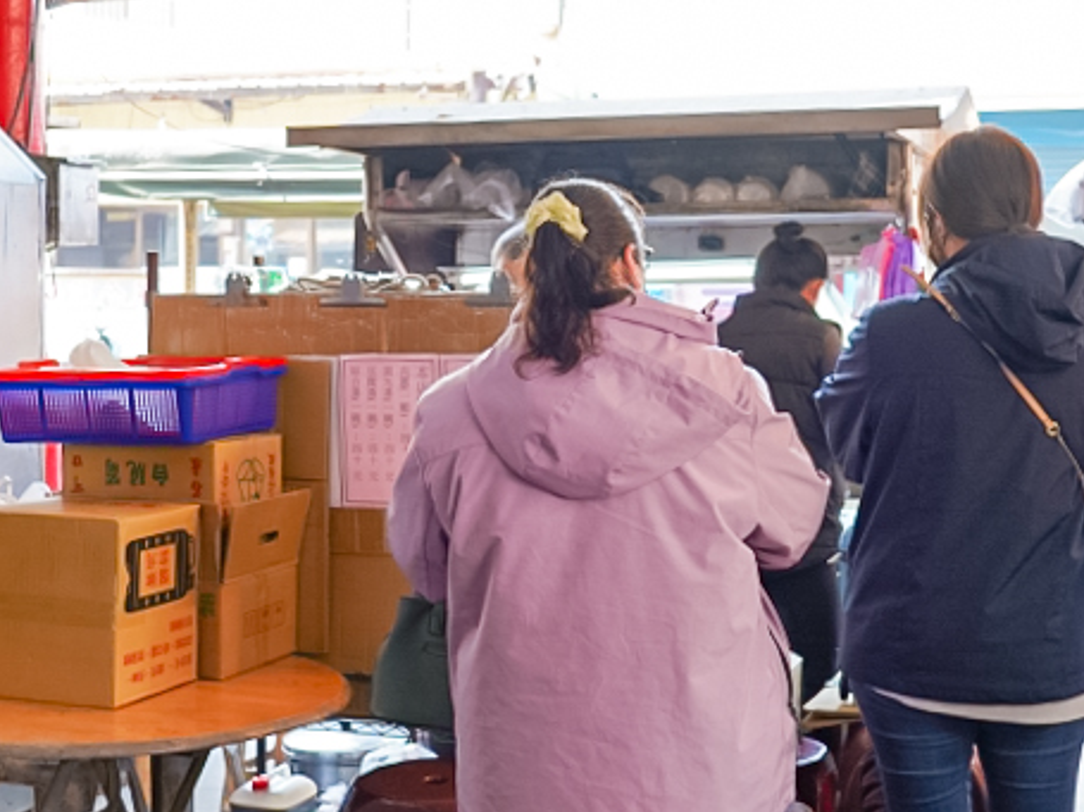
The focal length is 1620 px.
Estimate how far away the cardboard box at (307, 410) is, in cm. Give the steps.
Endpoints: (308, 355), (303, 480)
Actual size: about 27.8 cm
Size in pixels = sqrt((308 - 303)^2 + (480 - 355)^2) = 125 px
Depth = focal length * actual size / size in pixels = 1620 * 27.8 / 125 = 360.3 cm
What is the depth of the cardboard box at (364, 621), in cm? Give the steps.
Endpoints: (367, 554), (364, 676)
Actual size: about 26.9 cm
Size in pixels = sqrt((367 - 364)^2 + (676 - 554)^2) = 122 px
Depth = focal length * actual size / size in pixels = 1620 * 26.9 / 122 = 357.2 cm
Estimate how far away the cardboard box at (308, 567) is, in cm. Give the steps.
Endpoints: (307, 480), (317, 655)
Actual size: about 38.6 cm
Size in pixels = sqrt((317 - 307)^2 + (655 - 480)^2) = 175 px
Depth = focal length * actual size / size in pixels = 1620 * 38.6 / 175 = 357.3 cm
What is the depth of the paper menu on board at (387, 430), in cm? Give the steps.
Endpoints: (384, 354), (384, 506)
Actual size: about 33.4 cm
Size in pixels = 506 - 354 = 152 px
Depth = focal length * actual size / size in pixels = 1620 * 33.4 / 152 = 356.0 cm
